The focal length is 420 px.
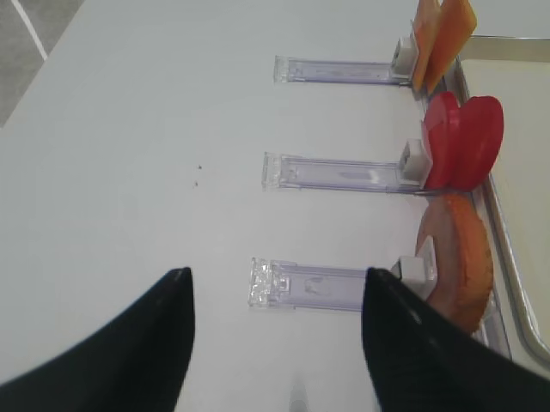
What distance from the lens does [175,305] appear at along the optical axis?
99mm

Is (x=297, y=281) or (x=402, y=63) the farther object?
(x=402, y=63)

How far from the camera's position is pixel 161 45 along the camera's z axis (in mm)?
518

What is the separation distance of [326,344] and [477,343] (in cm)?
24.3

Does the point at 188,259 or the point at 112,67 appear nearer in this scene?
the point at 188,259

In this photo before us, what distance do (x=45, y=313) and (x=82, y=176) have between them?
0.13 meters

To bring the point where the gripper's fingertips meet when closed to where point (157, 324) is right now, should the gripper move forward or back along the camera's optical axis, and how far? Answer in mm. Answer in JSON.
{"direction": "back", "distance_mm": 33}

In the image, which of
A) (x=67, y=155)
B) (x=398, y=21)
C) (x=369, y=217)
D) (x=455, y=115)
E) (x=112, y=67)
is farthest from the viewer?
(x=398, y=21)

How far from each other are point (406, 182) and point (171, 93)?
0.879ft

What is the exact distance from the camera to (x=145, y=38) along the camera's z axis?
52.6cm

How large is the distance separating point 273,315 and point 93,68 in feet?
1.18

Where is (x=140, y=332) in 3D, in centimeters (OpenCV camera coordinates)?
(-2.6, 2.8, 8.2)

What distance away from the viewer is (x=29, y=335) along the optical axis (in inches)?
12.33

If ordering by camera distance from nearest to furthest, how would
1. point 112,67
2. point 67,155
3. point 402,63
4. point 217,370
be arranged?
point 217,370 < point 67,155 < point 402,63 < point 112,67

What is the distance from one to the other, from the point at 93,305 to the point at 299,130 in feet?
0.81

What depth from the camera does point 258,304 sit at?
32.5 centimetres

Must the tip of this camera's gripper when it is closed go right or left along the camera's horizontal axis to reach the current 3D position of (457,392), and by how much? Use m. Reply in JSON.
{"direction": "right", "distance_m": 0.026}

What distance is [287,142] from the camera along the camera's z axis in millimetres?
421

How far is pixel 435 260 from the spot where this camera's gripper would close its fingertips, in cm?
19.1

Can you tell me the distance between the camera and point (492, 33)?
1.686 ft

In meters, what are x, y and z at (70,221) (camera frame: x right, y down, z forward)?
(-0.179, 0.030, 0.369)

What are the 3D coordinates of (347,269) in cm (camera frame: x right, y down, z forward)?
(5.8, 6.6, 34.1)

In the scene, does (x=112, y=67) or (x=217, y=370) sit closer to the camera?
(x=217, y=370)

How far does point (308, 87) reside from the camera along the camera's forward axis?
1.539 ft

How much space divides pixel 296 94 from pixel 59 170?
25.0 centimetres

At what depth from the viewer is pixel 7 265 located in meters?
0.35

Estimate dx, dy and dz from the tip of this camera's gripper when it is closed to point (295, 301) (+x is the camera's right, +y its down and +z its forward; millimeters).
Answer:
(14, 61, 205)
